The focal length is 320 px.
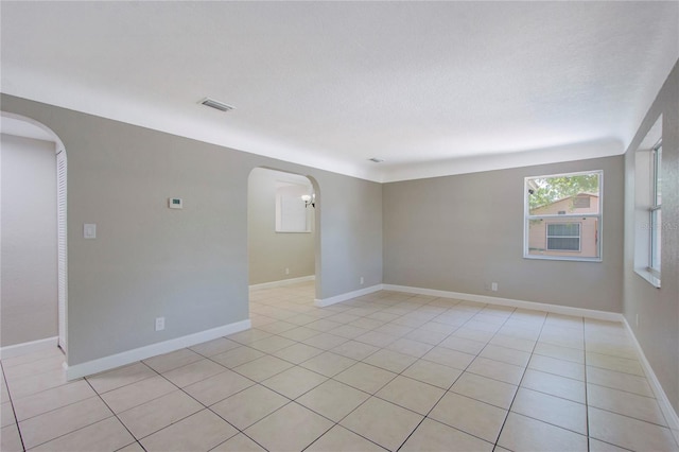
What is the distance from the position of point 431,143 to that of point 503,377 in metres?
2.97

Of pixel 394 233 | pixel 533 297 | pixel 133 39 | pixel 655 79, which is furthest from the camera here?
pixel 394 233

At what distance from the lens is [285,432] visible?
6.47 ft

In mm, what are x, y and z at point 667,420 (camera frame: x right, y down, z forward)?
(2131, 1264, 2047)

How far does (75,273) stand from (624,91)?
193 inches

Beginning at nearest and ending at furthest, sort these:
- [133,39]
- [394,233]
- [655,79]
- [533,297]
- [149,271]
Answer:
[133,39] < [655,79] < [149,271] < [533,297] < [394,233]

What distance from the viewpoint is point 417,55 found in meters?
2.15

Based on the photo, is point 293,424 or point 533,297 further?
point 533,297

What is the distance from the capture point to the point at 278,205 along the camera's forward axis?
7082 mm

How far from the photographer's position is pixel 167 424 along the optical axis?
6.73ft

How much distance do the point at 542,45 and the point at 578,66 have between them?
1.68 feet

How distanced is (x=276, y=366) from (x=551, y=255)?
438 cm

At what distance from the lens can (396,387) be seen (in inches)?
99.0

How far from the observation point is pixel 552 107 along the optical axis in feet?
10.1

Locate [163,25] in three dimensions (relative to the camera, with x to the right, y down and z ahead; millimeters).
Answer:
(-1024, -1166, 1839)

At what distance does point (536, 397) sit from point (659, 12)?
2542mm

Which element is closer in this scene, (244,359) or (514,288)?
(244,359)

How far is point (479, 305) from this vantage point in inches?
204

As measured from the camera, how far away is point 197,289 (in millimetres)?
3523

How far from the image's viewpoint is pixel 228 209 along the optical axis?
3.82 meters

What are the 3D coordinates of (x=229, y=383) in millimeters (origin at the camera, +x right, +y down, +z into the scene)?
(-906, 1300, 2602)

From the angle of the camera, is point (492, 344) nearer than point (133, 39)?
No

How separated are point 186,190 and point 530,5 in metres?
3.29
